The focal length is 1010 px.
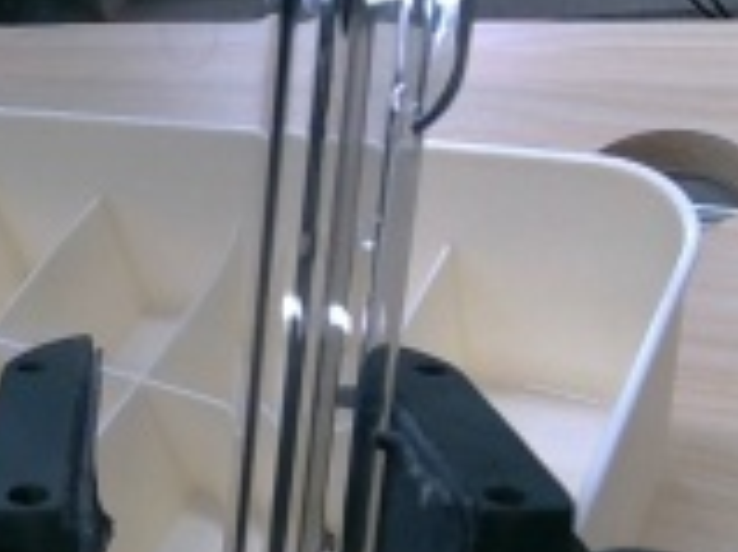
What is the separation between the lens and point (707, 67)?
0.370 meters

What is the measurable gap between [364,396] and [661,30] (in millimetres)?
331

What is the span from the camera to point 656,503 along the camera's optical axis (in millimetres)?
256

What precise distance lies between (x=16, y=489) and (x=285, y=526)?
0.024 metres

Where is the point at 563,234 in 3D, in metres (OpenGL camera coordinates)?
(0.042, 0.009, -0.245)

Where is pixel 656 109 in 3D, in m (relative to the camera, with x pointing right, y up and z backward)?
(0.089, 0.053, -0.360)

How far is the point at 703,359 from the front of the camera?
0.934 feet

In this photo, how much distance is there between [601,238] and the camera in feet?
0.792

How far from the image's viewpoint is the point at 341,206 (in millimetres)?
83

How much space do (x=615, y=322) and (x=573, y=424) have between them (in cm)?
3.3

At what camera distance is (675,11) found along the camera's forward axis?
1.490m

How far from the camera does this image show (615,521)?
209 mm

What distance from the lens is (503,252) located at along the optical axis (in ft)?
0.838

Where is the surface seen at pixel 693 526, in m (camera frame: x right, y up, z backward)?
(0.072, -0.058, -0.250)

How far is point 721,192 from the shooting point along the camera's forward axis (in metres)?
0.338
